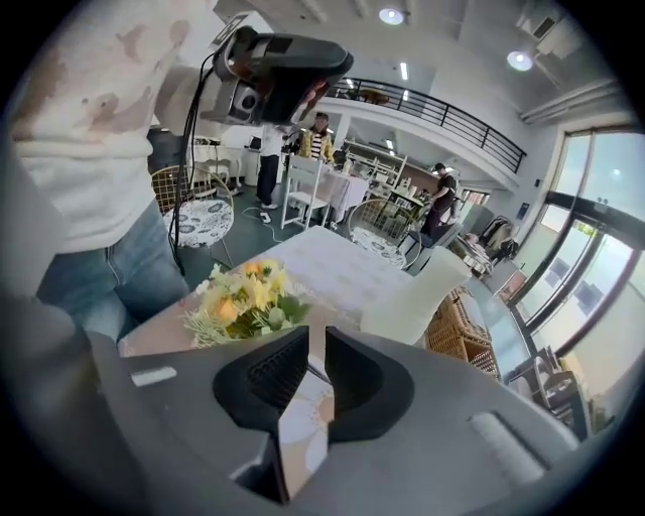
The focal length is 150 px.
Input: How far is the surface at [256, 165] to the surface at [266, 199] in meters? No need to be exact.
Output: 1.1 metres
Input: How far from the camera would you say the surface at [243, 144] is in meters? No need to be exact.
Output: 2.4 metres
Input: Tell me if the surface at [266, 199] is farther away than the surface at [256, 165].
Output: no
